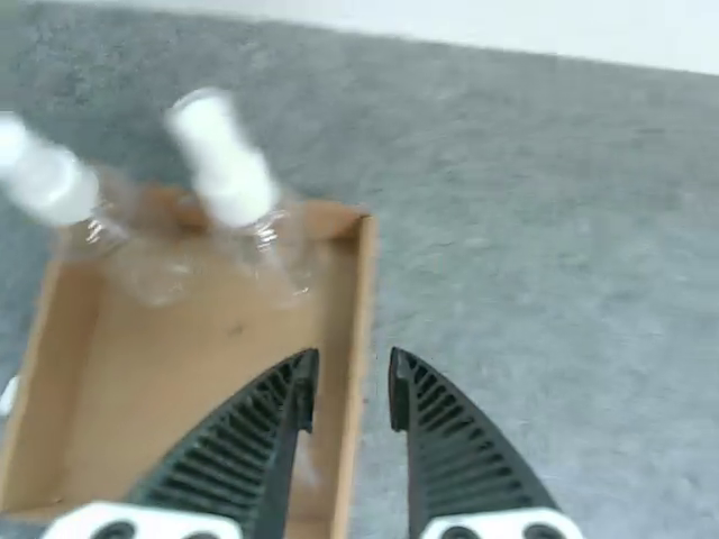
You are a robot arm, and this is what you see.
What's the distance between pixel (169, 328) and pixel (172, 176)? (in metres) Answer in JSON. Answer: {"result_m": 0.089}
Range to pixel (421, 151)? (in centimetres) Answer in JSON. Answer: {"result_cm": 30.3}
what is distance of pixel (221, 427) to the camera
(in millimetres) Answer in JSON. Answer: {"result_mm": 95}
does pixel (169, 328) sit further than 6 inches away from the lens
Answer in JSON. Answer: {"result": true}
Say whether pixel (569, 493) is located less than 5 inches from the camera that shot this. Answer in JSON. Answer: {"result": false}
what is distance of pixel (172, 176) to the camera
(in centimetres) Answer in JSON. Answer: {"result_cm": 29.6}
